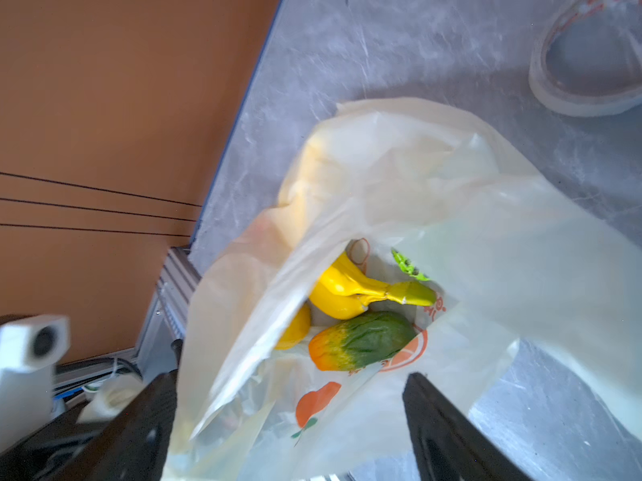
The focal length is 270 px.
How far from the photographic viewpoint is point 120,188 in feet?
1.410

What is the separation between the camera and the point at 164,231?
534 millimetres

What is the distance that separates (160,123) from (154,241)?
22.6cm

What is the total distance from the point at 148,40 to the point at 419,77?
37.6 cm

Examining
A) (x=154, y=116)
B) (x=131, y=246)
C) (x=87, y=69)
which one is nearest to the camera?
(x=87, y=69)

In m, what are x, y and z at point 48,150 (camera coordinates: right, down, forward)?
(-0.380, -0.118, 0.335)

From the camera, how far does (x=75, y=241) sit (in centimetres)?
41.7

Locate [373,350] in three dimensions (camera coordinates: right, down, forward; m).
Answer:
(0.052, 0.105, 0.288)

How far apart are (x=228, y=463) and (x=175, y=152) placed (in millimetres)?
456

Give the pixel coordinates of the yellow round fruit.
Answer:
(294,328)

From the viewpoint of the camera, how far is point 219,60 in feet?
1.469

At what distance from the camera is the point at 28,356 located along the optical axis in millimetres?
162

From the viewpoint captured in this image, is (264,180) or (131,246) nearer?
(264,180)

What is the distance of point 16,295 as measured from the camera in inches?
15.36

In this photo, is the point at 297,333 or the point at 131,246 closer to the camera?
the point at 297,333

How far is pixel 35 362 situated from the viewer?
0.167 metres

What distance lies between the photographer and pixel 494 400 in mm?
269

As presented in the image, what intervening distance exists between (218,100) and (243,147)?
4.29 inches
